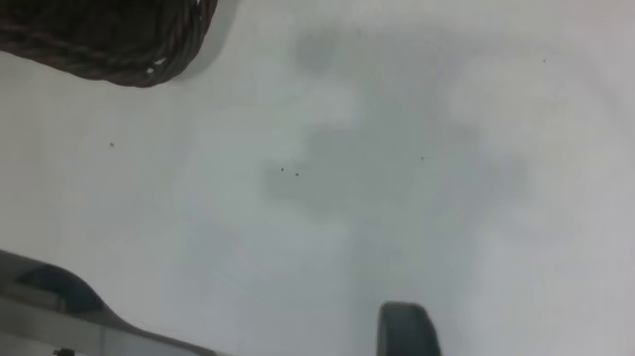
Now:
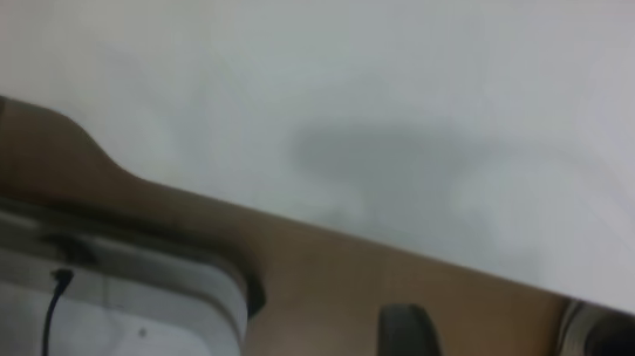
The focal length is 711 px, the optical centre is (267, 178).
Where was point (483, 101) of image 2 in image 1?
[446, 273]
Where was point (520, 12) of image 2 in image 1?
[483, 198]
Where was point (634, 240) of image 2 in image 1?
out of view
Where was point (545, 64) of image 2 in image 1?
[502, 244]
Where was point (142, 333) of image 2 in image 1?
out of view
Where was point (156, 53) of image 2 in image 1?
[157, 222]
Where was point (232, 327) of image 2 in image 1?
out of view
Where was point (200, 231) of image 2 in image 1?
hidden
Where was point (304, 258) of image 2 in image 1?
hidden
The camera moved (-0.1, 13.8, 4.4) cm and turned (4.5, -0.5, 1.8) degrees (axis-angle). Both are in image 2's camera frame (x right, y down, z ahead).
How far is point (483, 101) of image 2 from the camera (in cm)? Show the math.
Match in image 1: (446, 273)
Lens distortion: small
With the camera's turn undone = (446, 273) rotated by (-4.5, 0.5, -1.8) degrees = (459, 325)
Parallax in y = 325 - 101 = 224 px
Pixels from centre = 325 - 178 = 147 px
Depth = (focal length * move down - pixels from centre * move ahead) / parallax = (711 * 13.8 - 147 * 4.4) / 224 = (9811.8 - 646.8) / 224 = 9165 / 224 = 40.9 cm
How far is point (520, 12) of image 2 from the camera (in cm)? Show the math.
Match in image 1: (483, 198)
Lens distortion: small
With the camera's turn undone = (483, 198) rotated by (-4.5, 0.5, -1.8) degrees = (492, 247)
Parallax in y = 247 - 12 = 235 px
Pixels from centre = 247 - 178 = 69 px
Depth = (focal length * move down - pixels from centre * move ahead) / parallax = (711 * 13.8 - 69 * 4.4) / 235 = (9811.8 - 303.6) / 235 = 9508.2 / 235 = 40.5 cm
